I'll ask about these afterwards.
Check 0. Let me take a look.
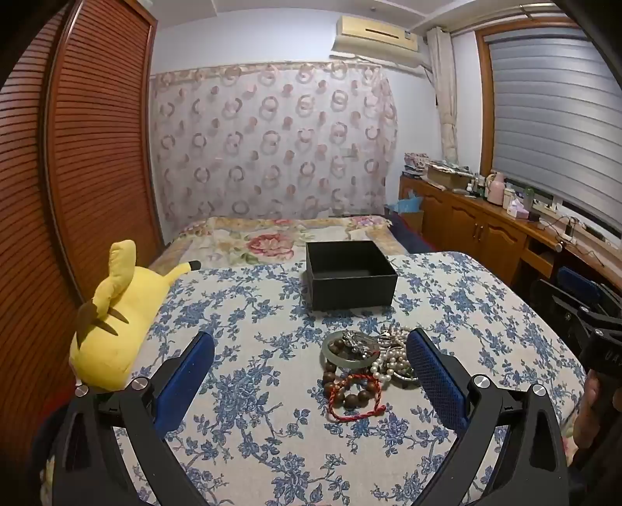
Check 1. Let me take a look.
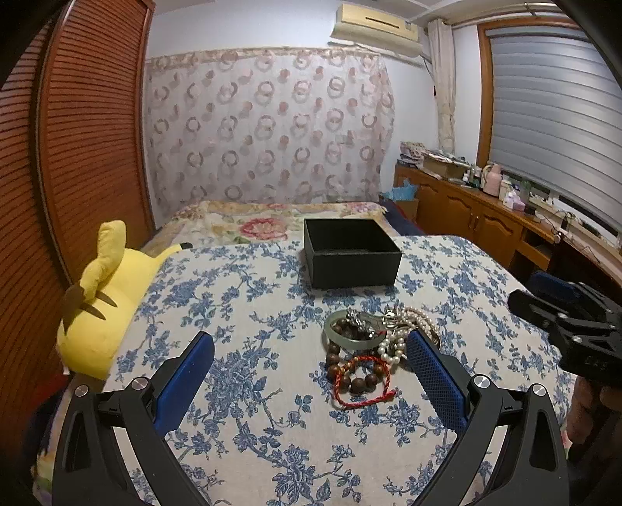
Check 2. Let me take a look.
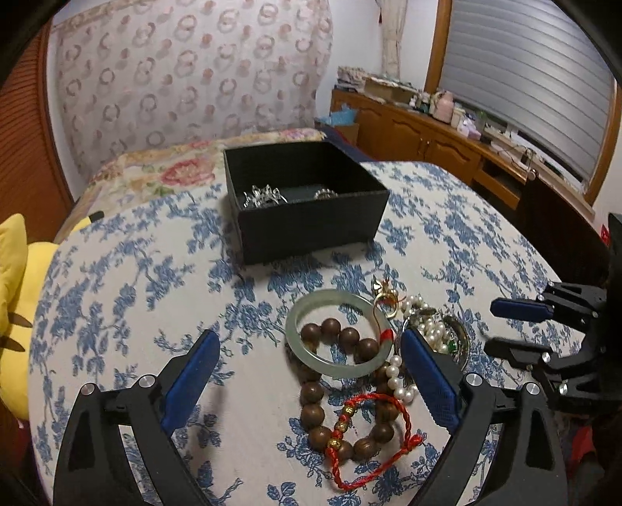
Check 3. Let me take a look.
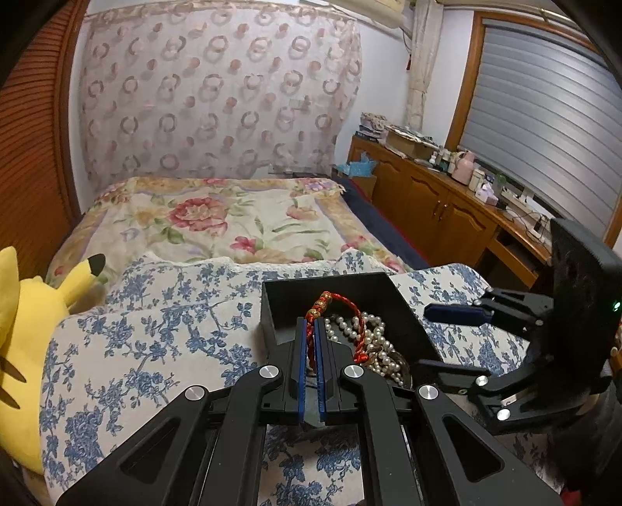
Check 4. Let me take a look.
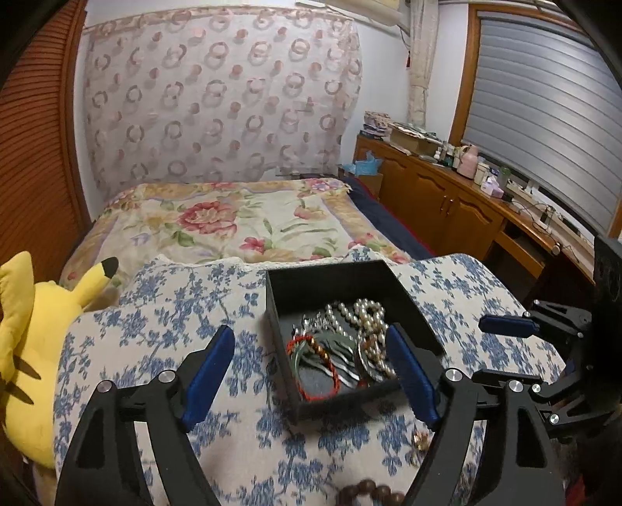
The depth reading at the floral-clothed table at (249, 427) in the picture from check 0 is 19 cm.
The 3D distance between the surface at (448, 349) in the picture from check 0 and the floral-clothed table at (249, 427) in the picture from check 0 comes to 27 cm.
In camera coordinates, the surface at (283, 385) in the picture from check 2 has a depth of 13 cm.
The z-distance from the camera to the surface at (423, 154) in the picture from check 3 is 150 cm.
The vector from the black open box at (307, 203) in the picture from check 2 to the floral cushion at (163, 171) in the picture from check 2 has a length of 106 cm.
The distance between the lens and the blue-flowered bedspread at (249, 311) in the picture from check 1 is 29 cm.
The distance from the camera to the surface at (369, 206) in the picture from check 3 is 121 cm.
